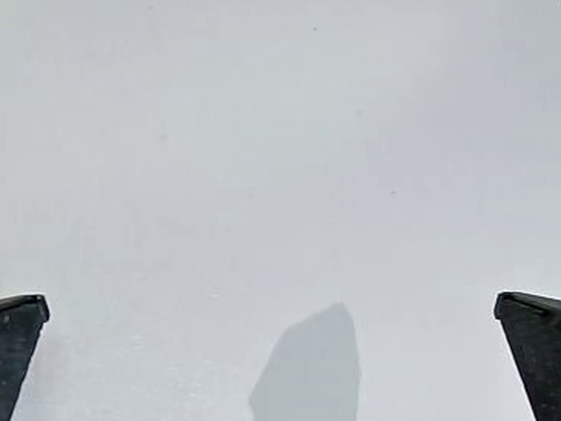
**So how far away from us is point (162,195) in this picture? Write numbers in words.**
fourteen centimetres

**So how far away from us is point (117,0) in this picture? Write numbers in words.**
seventeen centimetres

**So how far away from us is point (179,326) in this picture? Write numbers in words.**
thirteen centimetres

